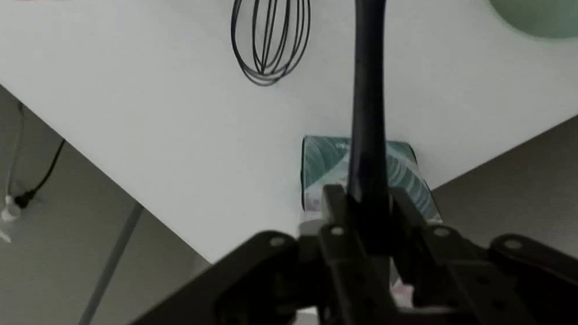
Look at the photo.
Tell me how far into the scene pixel column 122, row 73 sits, measured from the camera. A rough figure will do. Reply in plain English.
Answer:
Looking through the camera, pixel column 122, row 73 is about 17 inches away.
Kindly provide the distance between pixel column 133, row 182 and pixel column 122, row 73. A rough figure will do. Reply in plain English.
Answer:
Between pixel column 133, row 182 and pixel column 122, row 73, the distance is 5 inches.
Pixel column 133, row 182 — depth? A rough figure will do. Reply in plain English.
Answer:
The depth at pixel column 133, row 182 is 20 inches.
If I'm looking through this camera, how far away is pixel column 498, row 85? A rough figure will do. Reply in plain English.
Answer:
The distance from the camera to pixel column 498, row 85 comes out to 16 inches.
Camera-to-pixel column 135, row 71 range? A rough figure will do. Reply in plain English.
Answer:
Measured from the camera, pixel column 135, row 71 is 17 inches away.
Are the camera and pixel column 368, row 177 less than 3 inches apart? (yes/no)
Answer:
No.
